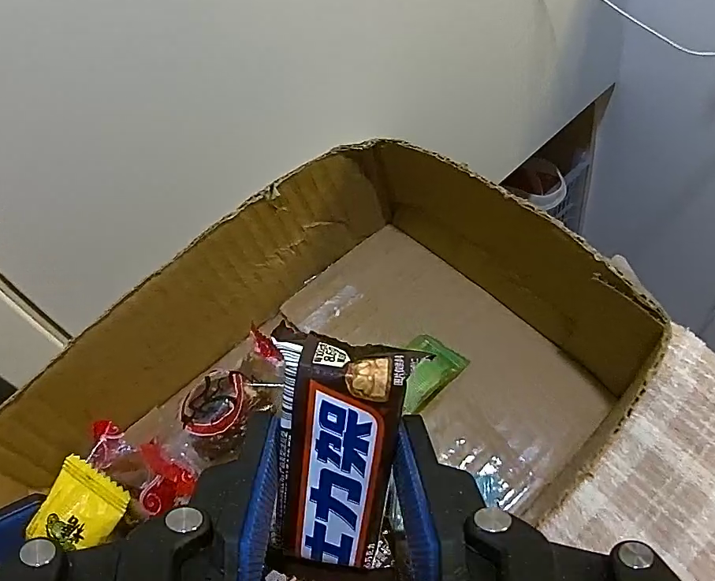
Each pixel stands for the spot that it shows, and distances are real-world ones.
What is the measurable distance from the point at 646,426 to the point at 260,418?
0.163 metres

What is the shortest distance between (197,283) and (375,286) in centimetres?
8.7

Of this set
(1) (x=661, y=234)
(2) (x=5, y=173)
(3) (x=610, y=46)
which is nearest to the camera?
(2) (x=5, y=173)

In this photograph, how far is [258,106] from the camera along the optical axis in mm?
245

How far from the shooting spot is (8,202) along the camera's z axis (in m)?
0.178

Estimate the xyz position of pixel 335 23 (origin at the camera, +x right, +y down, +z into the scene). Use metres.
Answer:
(-0.011, -0.150, 0.244)

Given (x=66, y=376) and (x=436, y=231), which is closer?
(x=66, y=376)

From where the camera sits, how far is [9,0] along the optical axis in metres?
0.131

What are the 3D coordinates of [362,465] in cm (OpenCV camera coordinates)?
(0.1, 4.1, 11.0)

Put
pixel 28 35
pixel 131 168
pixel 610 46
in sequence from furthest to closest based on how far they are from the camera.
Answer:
pixel 610 46 → pixel 131 168 → pixel 28 35

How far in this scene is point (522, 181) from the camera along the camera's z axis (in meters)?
0.596

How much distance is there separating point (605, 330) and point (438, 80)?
22.9 cm

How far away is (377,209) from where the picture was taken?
0.842 ft

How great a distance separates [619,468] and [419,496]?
131mm

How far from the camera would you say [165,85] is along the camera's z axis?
20.4cm

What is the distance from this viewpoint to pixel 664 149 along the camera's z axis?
1.708ft

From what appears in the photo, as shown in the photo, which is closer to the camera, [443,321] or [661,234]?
[443,321]

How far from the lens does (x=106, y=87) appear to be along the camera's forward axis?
184 mm

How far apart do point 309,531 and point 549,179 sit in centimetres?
58.5

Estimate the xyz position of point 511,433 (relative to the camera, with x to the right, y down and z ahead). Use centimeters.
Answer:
(6.3, 5.8, 18.6)

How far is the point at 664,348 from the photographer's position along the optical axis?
132 mm

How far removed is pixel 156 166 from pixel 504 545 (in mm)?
225

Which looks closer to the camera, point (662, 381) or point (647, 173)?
point (662, 381)
